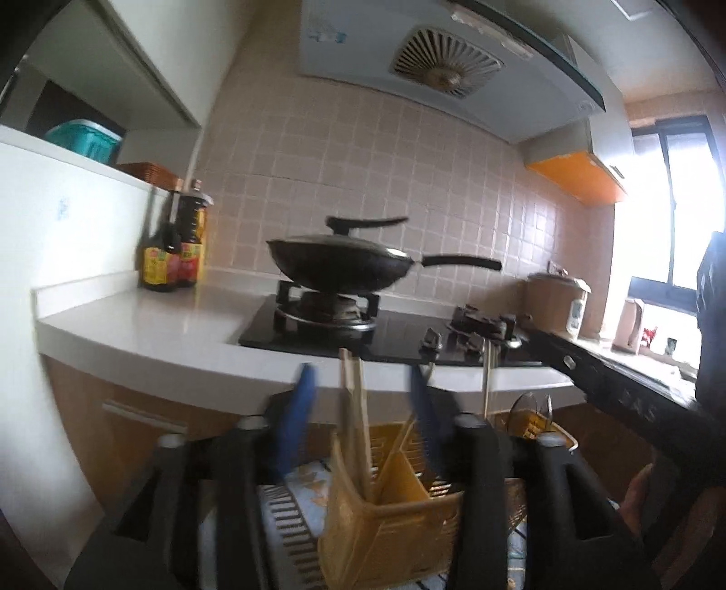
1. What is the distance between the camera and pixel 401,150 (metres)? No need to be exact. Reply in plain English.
Seen from the camera, pixel 401,150 lies at a depth of 0.85 metres.
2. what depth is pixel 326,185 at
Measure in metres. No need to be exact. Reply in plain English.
In camera coordinates, pixel 326,185 has a depth of 0.82 metres.
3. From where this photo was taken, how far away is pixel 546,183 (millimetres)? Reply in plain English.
Relative to the camera, pixel 546,183 sits at a depth of 1002 millimetres.
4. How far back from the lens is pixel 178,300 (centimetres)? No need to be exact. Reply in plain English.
The camera sees pixel 178,300 at a depth of 50 centimetres.
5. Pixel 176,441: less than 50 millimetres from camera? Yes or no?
No
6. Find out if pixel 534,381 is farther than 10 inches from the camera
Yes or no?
Yes
